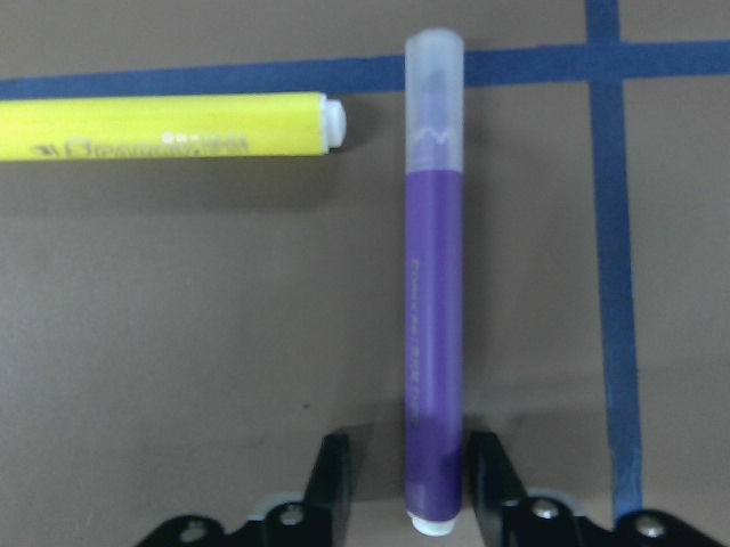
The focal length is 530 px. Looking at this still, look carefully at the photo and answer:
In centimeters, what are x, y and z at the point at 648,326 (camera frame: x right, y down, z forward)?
(8.2, 1.6, 15.6)

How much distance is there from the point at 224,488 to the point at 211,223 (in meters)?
0.076

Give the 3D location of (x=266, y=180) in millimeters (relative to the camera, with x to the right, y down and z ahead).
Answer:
(-30, -26, 150)

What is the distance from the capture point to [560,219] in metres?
0.154

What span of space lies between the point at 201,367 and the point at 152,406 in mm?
18

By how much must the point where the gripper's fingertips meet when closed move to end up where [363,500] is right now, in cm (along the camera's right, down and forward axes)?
(-1.4, 0.9, -0.6)

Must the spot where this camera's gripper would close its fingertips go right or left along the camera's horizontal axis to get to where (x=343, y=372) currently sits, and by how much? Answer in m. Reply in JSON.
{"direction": "left", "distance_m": 0.019}

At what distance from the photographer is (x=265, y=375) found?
15.2 centimetres

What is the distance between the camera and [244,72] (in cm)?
14.9

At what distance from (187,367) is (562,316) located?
110 millimetres

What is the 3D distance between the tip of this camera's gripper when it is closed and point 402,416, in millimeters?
18

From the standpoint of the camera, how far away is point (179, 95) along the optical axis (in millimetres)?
148

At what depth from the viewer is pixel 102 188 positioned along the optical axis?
0.148 metres

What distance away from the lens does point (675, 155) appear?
154 millimetres

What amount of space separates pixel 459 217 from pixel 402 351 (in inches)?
1.67

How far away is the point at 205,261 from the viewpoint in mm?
150

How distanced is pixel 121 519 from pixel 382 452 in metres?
0.078

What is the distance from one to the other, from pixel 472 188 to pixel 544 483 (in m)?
0.090

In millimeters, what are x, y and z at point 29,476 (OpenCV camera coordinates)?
(-97, 58, 150)

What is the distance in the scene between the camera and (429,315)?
139 mm

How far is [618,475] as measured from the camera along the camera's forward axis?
0.157m
